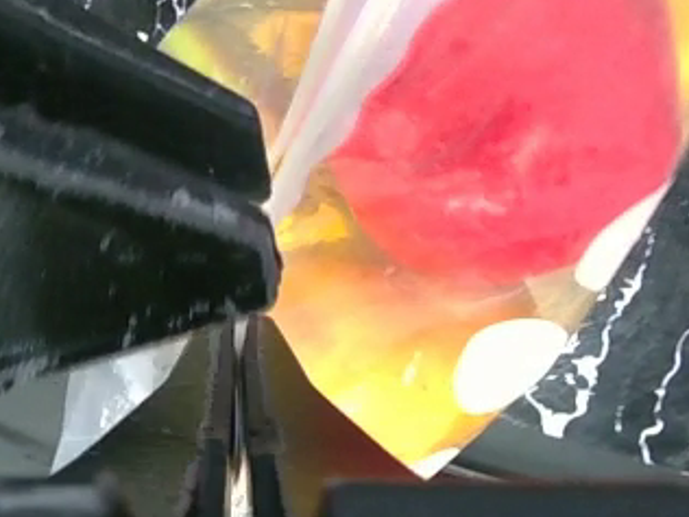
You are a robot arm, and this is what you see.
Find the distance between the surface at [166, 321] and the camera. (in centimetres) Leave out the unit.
8.7

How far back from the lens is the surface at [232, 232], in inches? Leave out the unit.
3.2

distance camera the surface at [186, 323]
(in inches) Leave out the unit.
3.5

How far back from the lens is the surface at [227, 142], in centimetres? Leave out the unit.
9.6

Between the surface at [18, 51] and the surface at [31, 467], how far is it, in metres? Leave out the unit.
0.401

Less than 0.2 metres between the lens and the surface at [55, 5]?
Yes

